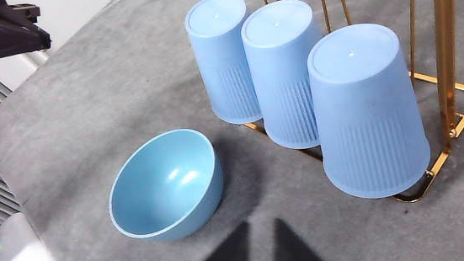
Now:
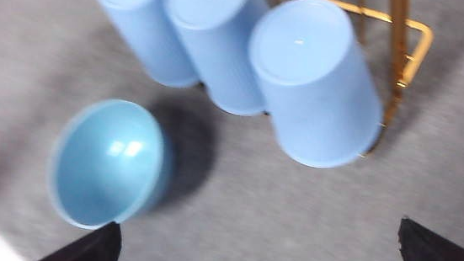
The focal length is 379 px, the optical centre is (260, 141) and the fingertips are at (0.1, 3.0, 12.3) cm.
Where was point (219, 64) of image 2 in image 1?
[277, 84]
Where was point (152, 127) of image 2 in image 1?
[208, 156]
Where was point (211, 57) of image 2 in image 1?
[271, 76]
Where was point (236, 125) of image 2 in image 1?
[286, 165]
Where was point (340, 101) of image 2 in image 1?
[386, 109]
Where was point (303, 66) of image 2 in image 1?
[352, 70]
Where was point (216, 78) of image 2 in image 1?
[273, 101]
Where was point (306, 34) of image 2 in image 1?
[358, 48]
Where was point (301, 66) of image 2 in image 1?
[351, 69]
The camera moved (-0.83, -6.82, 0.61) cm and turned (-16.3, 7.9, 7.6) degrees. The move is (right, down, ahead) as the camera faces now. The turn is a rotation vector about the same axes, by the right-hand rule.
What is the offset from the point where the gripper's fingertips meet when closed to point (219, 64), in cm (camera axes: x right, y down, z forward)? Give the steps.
Match in image 1: (277, 84)
Lens distortion: small
With the camera's turn undone = (277, 84) rotated by (16.3, -7.9, -7.6) degrees = (207, -33)
Shift in y = -33 − 64 = -97 px
Pixels from centre = -33 − 141 = -174 px
Depth = (focal length × move down − pixels from centre × move ahead) ÷ shift = (379 × (-6.82) − (-174) × 0.61) ÷ (-97) = (-2584.78 − (-106.14)) ÷ (-97) = -2478.64 ÷ (-97) = 25.6 cm
Right of the camera = (x − centre x) × depth ÷ focal length = (219 − 260) × 25.6 ÷ 379 = -2.8 cm
Down from the camera = (y − centre y) × depth ÷ focal length = (64 − 141) × 25.6 ÷ 379 = -5.2 cm
From the fingertips = (right, down, depth) − fingertips = (-2.8, -5.2, 25.6) − (0.1, 3.0, 12.3) = (-2.9, -8.2, 13.3) cm
Is that point where the fingertips would close? no
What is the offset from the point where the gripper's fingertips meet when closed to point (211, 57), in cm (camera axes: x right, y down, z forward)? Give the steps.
Match in image 1: (271, 76)
Lens distortion: small
With the camera's turn undone = (271, 76) rotated by (16.3, -7.9, -7.6) degrees = (200, -42)
Shift in y = -42 − 57 = -99 px
Pixels from centre = -42 − 141 = -183 px
Depth = (focal length × move down − pixels from centre × move ahead) ÷ shift = (379 × (-6.82) − (-183) × 0.61) ÷ (-99) = (-2584.78 − (-111.63)) ÷ (-99) = -2473.15 ÷ (-99) = 25.0 cm
Right of the camera = (x − centre x) × depth ÷ focal length = (211 − 260) × 25.0 ÷ 379 = -3.2 cm
Down from the camera = (y − centre y) × depth ÷ focal length = (57 − 141) × 25.0 ÷ 379 = -5.5 cm
From the fingertips = (right, down, depth) − fingertips = (-3.2, -5.5, 25.0) − (0.1, 3.0, 12.3) = (-3.3, -8.5, 12.7) cm
Is that point where the fingertips would close? no
